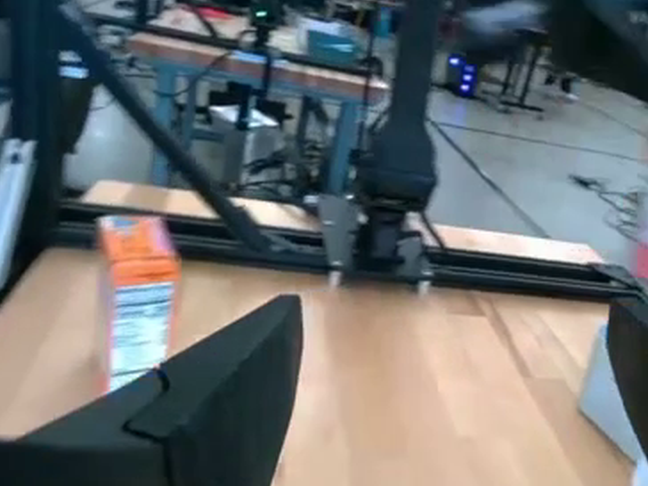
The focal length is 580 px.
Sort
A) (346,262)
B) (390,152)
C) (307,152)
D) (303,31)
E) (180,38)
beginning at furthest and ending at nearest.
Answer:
(307,152)
(303,31)
(180,38)
(346,262)
(390,152)

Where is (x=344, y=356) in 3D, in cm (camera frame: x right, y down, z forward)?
(2.1, 10.6, 54.5)

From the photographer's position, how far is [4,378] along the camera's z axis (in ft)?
1.516

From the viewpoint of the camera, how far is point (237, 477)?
8.0cm

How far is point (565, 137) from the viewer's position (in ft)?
17.077

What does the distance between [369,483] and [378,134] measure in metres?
0.355

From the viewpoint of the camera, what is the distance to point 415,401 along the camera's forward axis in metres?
0.503

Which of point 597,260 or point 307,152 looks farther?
point 307,152

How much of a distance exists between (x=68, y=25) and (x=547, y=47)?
0.438 meters

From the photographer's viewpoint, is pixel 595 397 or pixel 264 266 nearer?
pixel 595 397

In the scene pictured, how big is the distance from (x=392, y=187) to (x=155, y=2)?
1.723 m

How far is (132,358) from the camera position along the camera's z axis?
0.430 m

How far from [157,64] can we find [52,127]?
129.7 centimetres

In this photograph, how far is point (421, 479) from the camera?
0.427m

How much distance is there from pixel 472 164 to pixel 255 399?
419.6cm

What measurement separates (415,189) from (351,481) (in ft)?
1.050

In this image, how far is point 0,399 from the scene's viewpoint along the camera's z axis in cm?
44.2

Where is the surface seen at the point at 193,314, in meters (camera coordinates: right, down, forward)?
(-0.120, 0.067, 0.571)

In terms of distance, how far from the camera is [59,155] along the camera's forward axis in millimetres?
614

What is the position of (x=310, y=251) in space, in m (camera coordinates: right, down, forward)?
(-0.012, 0.010, 0.674)

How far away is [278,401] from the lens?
0.310ft

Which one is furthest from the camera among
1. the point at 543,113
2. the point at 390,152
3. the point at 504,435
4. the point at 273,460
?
the point at 543,113
